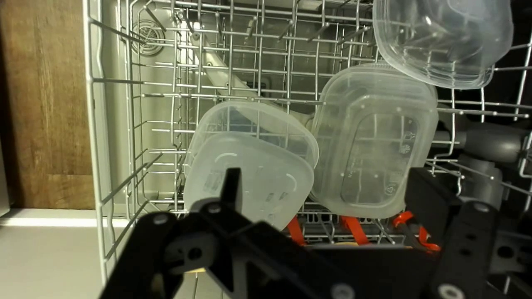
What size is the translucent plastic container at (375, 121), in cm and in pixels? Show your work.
Real span ≈ 20.7 cm
Opposite edges: (351, 215), (390, 66)
Span in the image = sqrt((390 - 351)^2 + (215 - 66)^2) = 154 px
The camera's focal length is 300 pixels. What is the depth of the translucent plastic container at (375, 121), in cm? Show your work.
Depth = focal length * real span / span in the image = 300 * 20.7 / 154 = 40.3 cm
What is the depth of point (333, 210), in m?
0.427
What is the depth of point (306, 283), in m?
0.072
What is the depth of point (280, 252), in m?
0.086
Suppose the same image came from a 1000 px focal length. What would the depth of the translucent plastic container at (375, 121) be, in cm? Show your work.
Depth = focal length * real span / span in the image = 1000 * 20.7 / 154 = 134.4 cm
